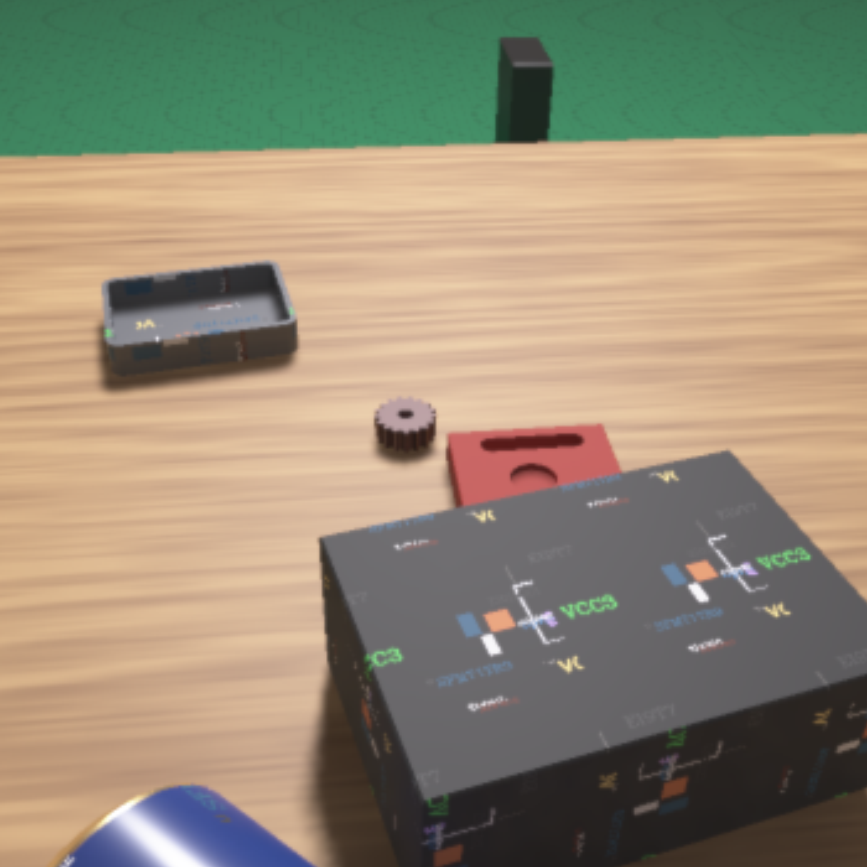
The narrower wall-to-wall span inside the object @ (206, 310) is 2in.
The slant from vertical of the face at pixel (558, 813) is 0°.
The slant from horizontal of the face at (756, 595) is 0°.
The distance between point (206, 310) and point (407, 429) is 5in.
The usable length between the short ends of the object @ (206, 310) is 3in.
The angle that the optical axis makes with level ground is 36°.
